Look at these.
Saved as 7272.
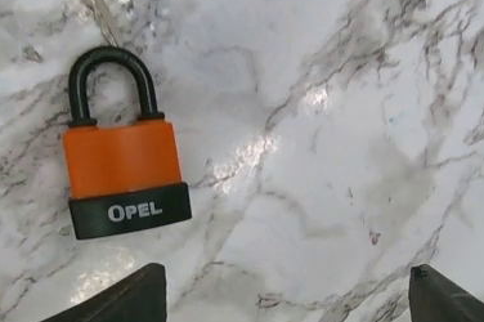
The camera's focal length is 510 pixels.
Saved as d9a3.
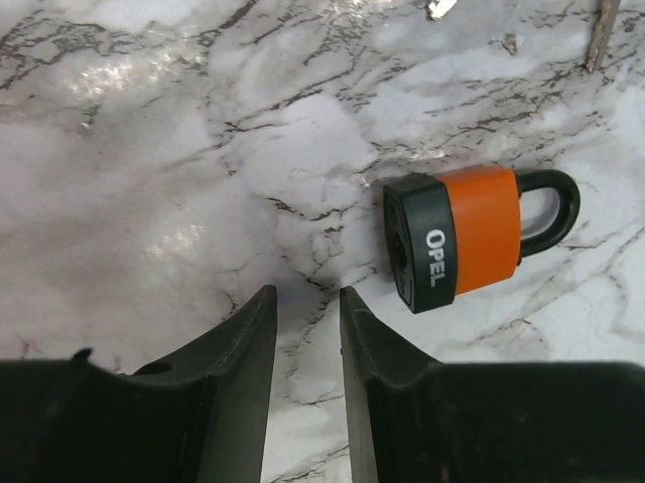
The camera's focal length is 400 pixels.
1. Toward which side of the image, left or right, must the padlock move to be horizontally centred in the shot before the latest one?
Right
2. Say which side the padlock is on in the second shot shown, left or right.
Right
